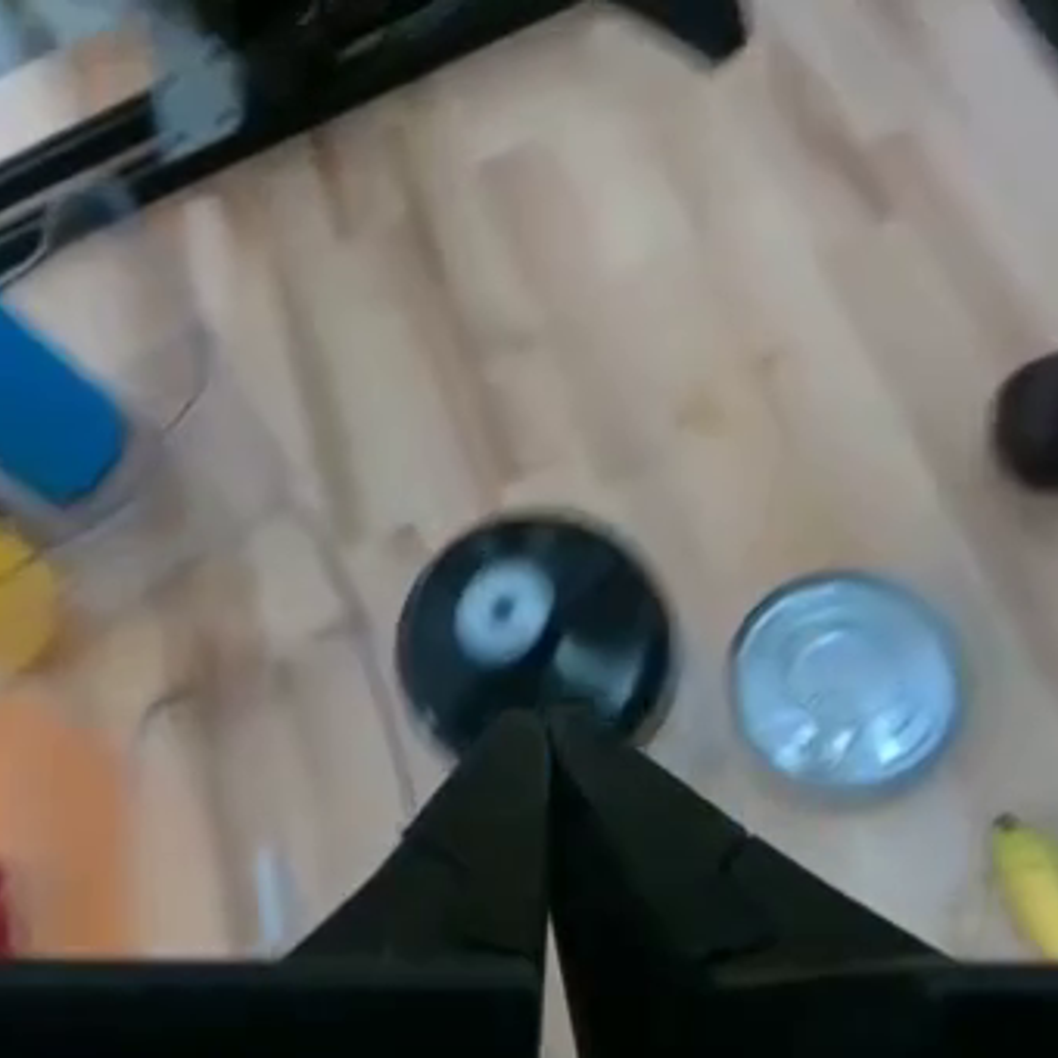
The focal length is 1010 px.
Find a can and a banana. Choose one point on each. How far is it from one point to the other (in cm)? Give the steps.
Can: at (841, 658), depth ≈ 38.3 cm
Banana: at (1050, 900), depth ≈ 33.7 cm
Offset across the image ≈ 9.5 cm
Depth offset = 38.3 - 33.7 = 4.6 cm
Total distance = sqrt(offset across the image^2 + depth offset^2) = sqrt(9.5^2 + 4.6^2) = 10.6 cm
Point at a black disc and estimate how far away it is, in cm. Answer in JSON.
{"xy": [530, 627], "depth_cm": 21.7}
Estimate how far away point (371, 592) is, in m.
0.484
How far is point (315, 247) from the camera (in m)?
0.574
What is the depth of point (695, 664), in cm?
42.7
